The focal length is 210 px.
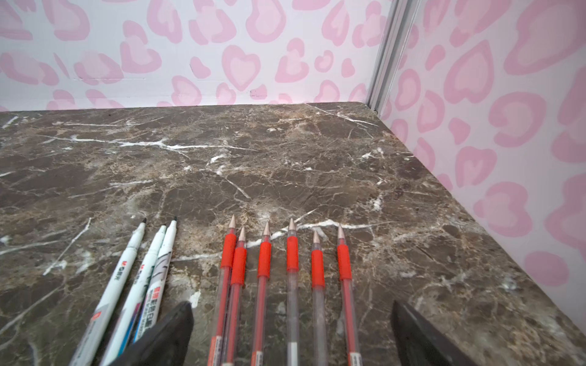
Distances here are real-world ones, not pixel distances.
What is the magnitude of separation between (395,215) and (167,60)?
1.464ft

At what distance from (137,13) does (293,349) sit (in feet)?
1.580

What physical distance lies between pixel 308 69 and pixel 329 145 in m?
0.193

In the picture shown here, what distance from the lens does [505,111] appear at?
24.6 centimetres

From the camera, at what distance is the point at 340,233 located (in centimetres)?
20.3

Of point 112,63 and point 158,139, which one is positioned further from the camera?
point 112,63

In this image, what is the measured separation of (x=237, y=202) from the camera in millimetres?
232

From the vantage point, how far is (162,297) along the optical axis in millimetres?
159

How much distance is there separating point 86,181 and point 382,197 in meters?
0.355

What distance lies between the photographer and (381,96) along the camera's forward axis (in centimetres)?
44.8

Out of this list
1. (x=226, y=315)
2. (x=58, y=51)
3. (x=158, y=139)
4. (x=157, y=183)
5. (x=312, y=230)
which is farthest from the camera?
(x=58, y=51)

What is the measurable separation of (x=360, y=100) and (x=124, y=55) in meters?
0.472

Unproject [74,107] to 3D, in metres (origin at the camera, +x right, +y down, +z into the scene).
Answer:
(-0.406, -0.133, 0.384)

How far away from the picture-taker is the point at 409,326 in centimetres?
8.3

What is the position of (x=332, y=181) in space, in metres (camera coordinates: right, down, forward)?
(0.054, -0.002, 0.264)

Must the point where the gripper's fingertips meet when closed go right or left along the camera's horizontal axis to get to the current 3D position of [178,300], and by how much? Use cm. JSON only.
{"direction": "left", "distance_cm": 8.6}

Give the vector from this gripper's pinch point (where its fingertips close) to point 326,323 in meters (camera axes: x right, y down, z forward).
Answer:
(0.028, 0.047, 0.059)

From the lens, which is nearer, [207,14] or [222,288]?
[222,288]

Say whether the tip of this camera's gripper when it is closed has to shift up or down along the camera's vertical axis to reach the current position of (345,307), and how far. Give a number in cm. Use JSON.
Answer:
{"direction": "down", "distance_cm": 3.9}

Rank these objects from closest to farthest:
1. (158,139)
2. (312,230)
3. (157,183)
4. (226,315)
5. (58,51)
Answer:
(226,315), (312,230), (157,183), (158,139), (58,51)

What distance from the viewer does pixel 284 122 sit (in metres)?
0.369

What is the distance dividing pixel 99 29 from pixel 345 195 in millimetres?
463

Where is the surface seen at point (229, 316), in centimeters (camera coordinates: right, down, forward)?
(-4.4, 8.9, 14.7)

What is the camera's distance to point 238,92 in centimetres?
43.0

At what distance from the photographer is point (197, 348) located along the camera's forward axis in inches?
5.48

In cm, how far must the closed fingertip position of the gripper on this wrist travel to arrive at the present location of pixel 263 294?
7.4

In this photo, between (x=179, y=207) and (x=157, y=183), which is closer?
(x=179, y=207)
